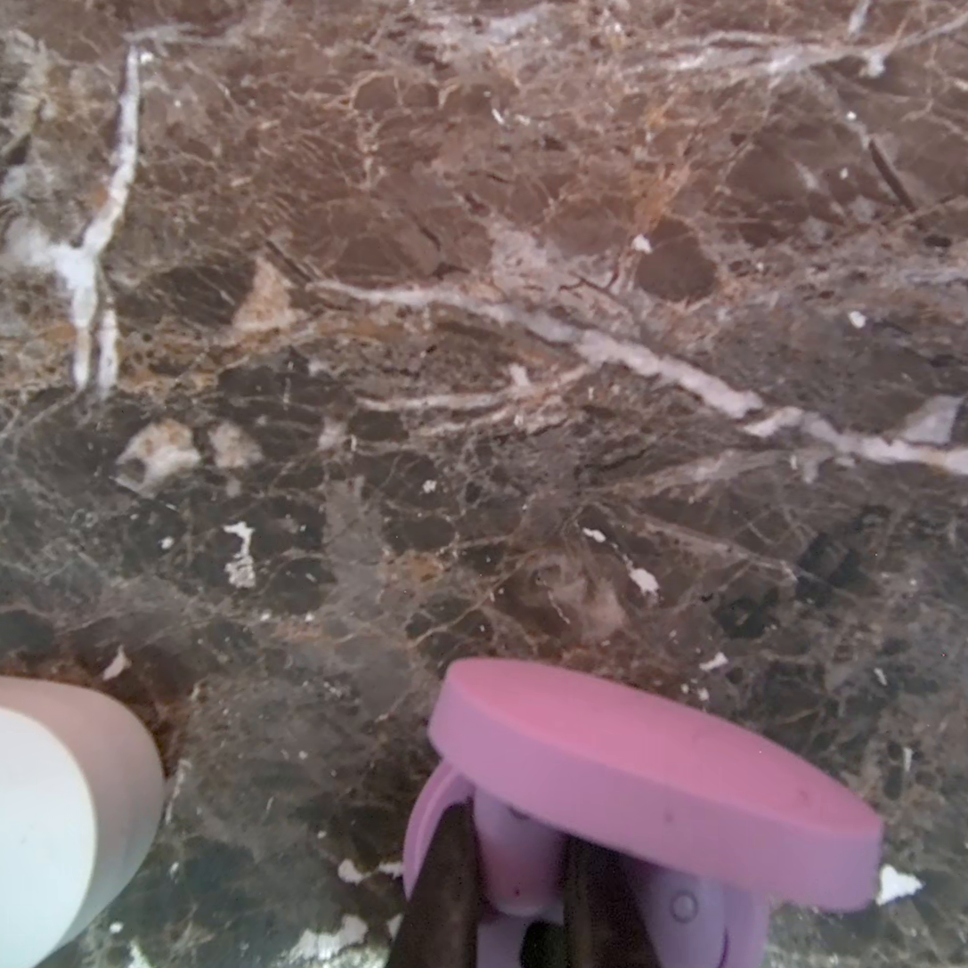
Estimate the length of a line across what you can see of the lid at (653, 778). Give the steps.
Physical size ≈ 5.7 cm
Endpoints: (437, 700), (879, 860)
Size in the image = sqrt((879 - 437)^2 + (860 - 700)^2) = 470 px
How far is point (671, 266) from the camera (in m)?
0.125
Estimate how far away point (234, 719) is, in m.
0.117
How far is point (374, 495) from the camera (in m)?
0.121
